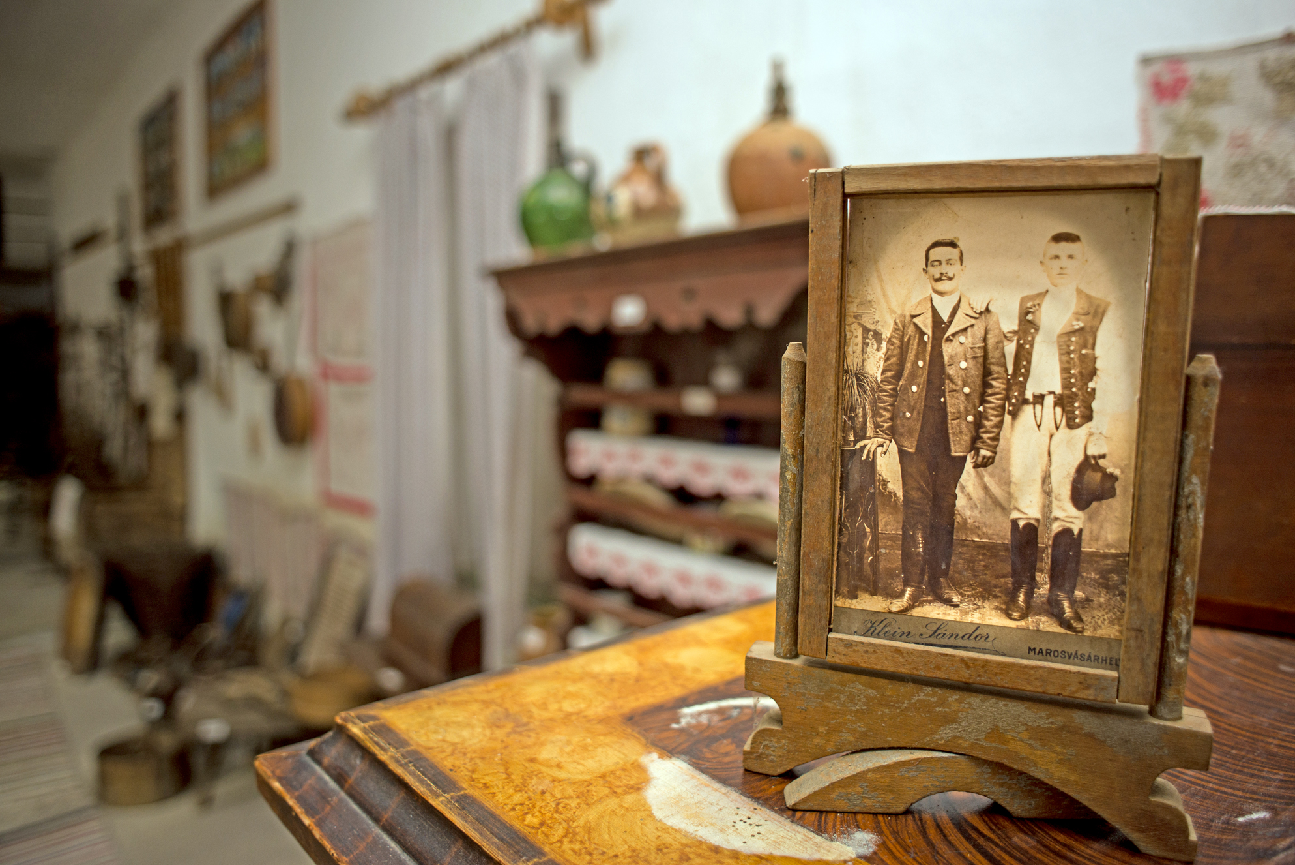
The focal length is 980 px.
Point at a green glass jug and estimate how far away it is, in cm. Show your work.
Position in the image: (558, 195)
Edges: (556, 249), (560, 95)
Size in the image = sqrt((560 - 556)^2 + (249 - 95)^2) = 154 px
Physical size ≈ 30.0 cm
Distance = focal length * physical size / size in the image = 980 * 30.0 / 154 = 190.9 cm
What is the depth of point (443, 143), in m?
2.737
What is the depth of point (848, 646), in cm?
68.2
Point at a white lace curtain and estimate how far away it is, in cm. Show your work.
Position in the image: (457, 344)
Edges: (483, 59), (489, 665)
Size in the image = sqrt((489 - 483)^2 + (665 - 59)^2) = 606 px
Physical size ≈ 168.9 cm
Distance = focal length * physical size / size in the image = 980 * 168.9 / 606 = 273.1 cm
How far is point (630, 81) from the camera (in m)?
2.233
